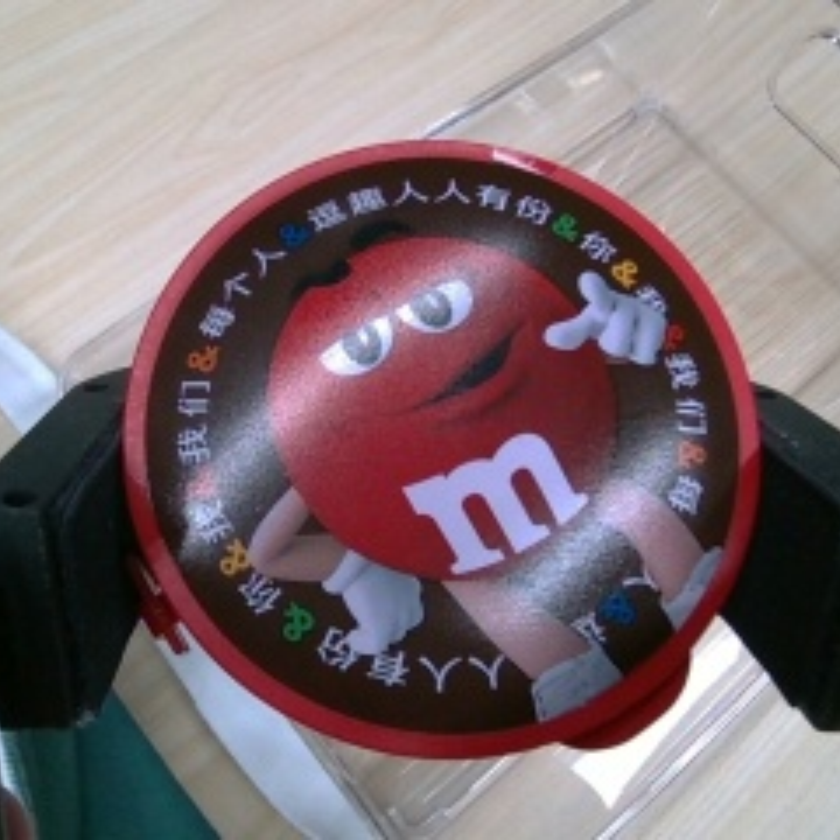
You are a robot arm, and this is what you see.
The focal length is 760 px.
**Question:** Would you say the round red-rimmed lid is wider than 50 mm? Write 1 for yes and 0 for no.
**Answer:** 1

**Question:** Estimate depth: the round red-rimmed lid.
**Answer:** 84 mm

